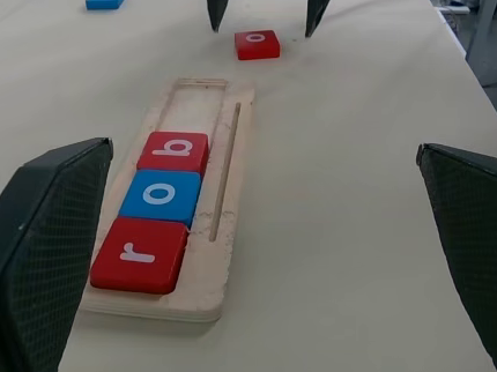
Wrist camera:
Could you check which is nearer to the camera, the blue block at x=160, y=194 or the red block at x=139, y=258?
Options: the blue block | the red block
the red block

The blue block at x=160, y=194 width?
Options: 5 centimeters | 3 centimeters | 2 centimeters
3 centimeters

